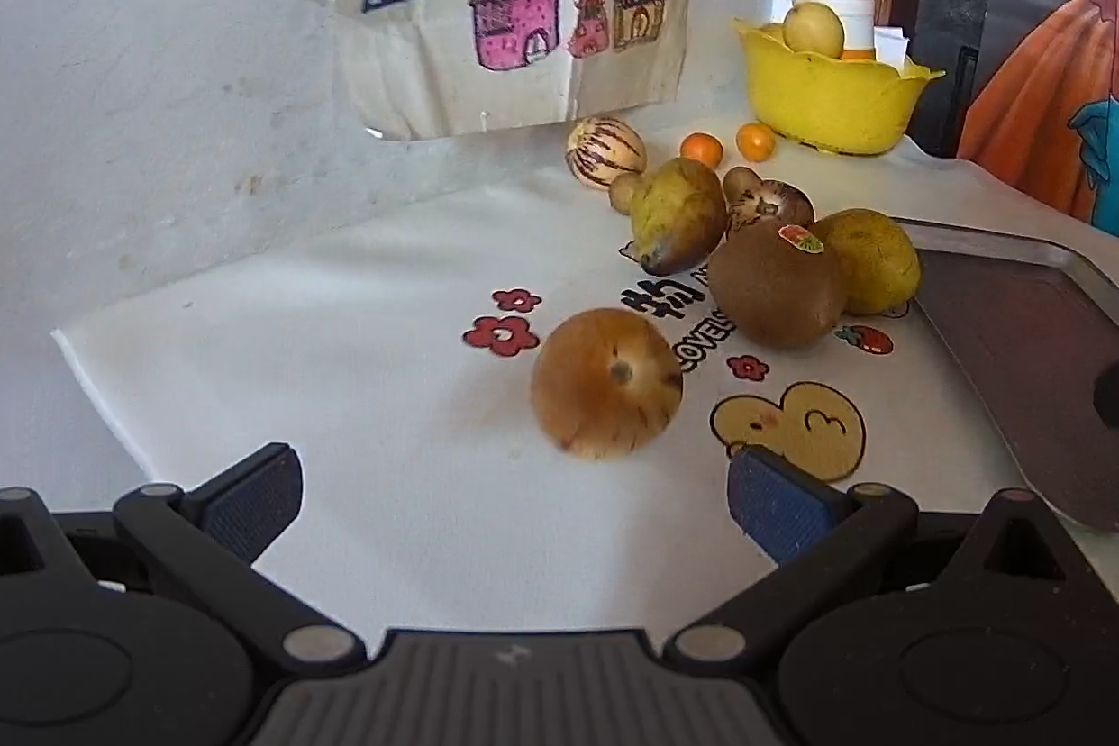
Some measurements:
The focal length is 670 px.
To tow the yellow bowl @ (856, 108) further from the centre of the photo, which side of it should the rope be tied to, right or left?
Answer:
right
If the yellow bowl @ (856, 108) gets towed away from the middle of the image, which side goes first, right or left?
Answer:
right
